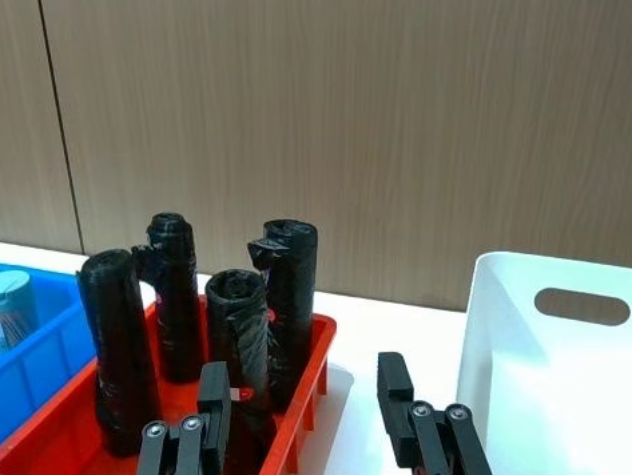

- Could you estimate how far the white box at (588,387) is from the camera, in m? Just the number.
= 0.507
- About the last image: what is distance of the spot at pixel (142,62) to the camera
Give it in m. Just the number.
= 0.614
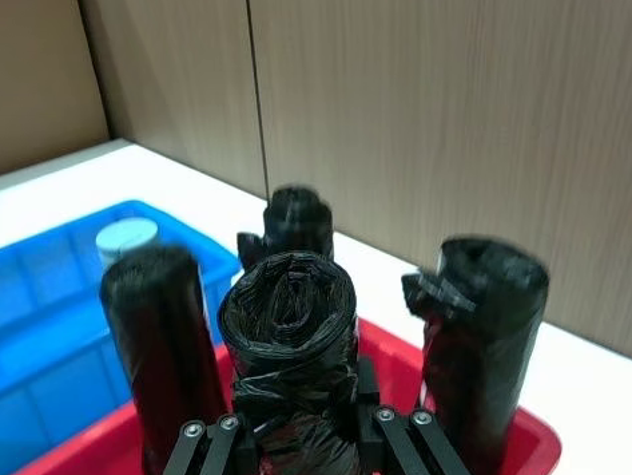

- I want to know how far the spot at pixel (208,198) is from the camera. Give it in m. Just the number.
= 0.669
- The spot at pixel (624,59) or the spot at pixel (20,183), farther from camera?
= spot at pixel (20,183)
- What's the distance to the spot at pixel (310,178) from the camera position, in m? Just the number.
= 0.579
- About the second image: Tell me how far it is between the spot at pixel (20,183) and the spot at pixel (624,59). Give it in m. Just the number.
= 0.754
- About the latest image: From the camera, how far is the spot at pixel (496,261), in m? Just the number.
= 0.222
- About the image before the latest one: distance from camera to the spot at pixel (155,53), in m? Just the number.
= 0.605
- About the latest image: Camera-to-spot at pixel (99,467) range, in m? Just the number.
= 0.272
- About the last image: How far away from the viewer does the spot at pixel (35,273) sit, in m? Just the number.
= 0.453
